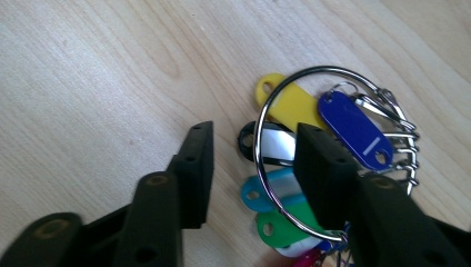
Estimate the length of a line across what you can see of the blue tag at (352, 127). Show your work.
Actual span ≈ 4.8 cm
Edge pixels: (322, 94), (388, 167)
Span in the image = √((388 - 322)² + (167 - 94)²) = 98 px
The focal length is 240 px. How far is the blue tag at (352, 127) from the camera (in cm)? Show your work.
Depth = focal length · actual span / span in the image = 240 · 4.8 / 98 = 11.8 cm
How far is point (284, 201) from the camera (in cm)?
12.3
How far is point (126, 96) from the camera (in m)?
0.120
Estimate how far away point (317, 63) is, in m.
0.127
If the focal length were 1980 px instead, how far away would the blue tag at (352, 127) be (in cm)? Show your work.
Depth = focal length · actual span / span in the image = 1980 · 4.8 / 98 = 97.0 cm
